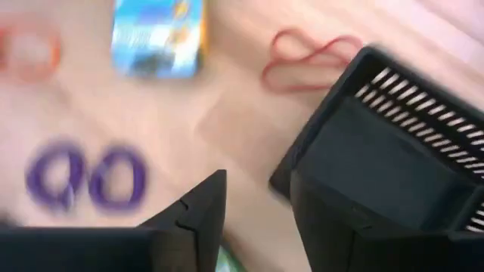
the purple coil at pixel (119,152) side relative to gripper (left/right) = left
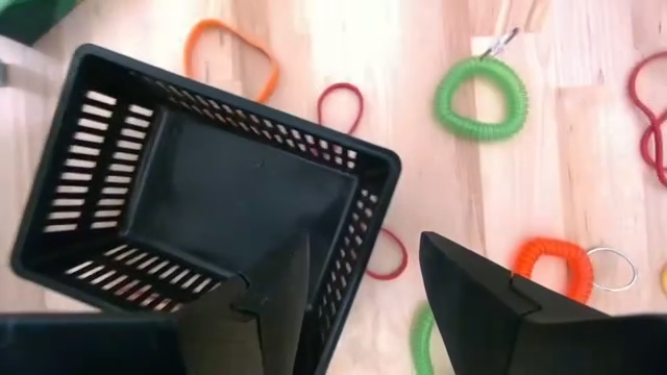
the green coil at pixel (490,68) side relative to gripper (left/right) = right
